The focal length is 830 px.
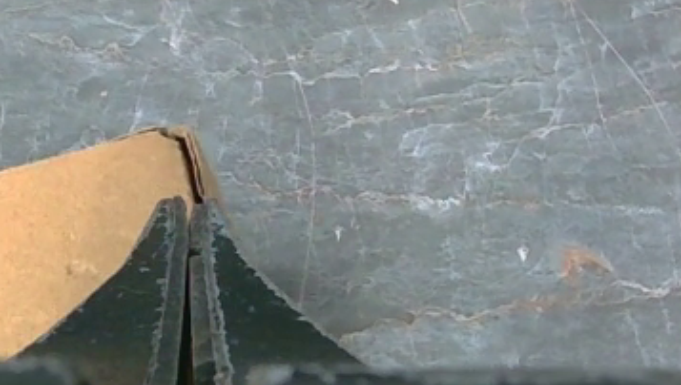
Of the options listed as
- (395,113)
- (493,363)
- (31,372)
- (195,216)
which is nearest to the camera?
(31,372)

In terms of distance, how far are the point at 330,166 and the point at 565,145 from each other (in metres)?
0.097

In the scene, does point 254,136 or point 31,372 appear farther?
point 254,136

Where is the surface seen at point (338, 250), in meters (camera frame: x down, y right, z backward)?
(0.023, -0.002, -0.344)

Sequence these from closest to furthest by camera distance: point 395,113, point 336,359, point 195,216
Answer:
point 336,359
point 195,216
point 395,113

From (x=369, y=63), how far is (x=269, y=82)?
0.044m

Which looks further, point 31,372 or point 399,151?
point 399,151

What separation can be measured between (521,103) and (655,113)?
0.053 m

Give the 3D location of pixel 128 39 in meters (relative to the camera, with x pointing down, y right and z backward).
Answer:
(-0.071, -0.098, -0.367)

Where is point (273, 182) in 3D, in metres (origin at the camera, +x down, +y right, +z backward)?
(-0.005, -0.029, -0.351)

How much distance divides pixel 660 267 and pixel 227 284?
0.924 feet

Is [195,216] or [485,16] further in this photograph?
[485,16]

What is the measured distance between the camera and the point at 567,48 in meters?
0.373

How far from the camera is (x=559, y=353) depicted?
33.7 cm

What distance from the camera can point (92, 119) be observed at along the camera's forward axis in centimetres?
35.6

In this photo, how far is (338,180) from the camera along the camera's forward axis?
0.352 m

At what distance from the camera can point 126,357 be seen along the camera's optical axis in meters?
0.078

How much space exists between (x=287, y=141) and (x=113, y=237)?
0.199 m

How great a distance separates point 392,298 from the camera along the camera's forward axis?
34.0cm

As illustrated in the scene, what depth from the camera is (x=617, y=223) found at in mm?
352

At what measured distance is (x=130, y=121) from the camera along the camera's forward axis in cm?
35.6

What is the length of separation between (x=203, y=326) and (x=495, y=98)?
291 mm

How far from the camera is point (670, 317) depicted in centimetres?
34.3
